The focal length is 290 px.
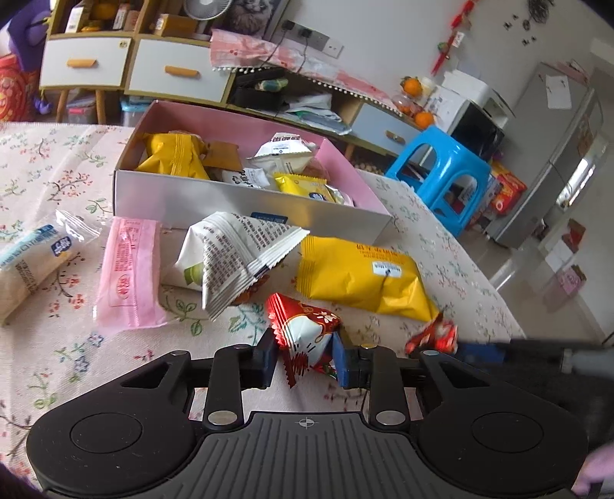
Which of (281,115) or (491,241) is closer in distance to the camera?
(281,115)

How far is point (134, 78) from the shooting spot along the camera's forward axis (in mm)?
703

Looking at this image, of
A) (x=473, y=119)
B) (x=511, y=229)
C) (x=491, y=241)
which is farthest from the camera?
(x=491, y=241)

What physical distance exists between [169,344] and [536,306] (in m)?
2.46

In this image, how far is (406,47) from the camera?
1108mm

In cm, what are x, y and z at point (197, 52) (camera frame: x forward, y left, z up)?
(72.4, 37.8, 72.6)

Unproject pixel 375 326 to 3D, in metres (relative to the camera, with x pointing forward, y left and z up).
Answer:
(0.221, -0.054, -0.049)

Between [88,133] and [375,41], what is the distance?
1388mm

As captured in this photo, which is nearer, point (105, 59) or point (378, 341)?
point (378, 341)

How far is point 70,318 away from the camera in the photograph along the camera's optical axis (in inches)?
4.91

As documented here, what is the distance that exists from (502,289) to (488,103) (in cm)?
118.2

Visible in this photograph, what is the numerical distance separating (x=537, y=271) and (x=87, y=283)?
11.092ft

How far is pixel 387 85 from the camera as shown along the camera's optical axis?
4.111 ft

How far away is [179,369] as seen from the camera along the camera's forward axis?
8.1 cm

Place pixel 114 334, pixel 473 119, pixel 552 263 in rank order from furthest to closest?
pixel 552 263
pixel 473 119
pixel 114 334

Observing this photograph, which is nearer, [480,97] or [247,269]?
[247,269]

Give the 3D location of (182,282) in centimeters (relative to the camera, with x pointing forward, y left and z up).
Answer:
(17.1, 8.0, -1.1)

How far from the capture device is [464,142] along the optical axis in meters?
1.29

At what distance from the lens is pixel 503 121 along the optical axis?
4.005 feet

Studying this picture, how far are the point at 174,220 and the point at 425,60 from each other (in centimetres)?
163.8

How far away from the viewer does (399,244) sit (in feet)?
1.14

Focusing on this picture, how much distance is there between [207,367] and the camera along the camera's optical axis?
90 millimetres

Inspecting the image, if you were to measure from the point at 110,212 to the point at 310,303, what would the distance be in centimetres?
18.2
